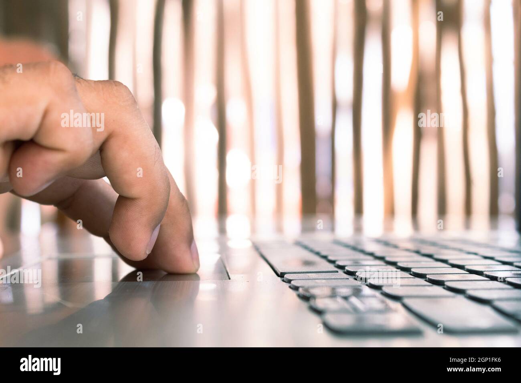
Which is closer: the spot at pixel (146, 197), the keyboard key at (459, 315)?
keyboard key at (459, 315)

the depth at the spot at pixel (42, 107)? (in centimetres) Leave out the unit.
13.2

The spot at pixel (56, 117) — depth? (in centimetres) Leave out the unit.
13.4

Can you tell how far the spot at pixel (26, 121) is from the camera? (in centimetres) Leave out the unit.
13.1

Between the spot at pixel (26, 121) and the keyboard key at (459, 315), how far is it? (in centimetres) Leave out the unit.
8.1

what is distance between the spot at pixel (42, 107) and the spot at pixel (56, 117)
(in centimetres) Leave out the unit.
0.3

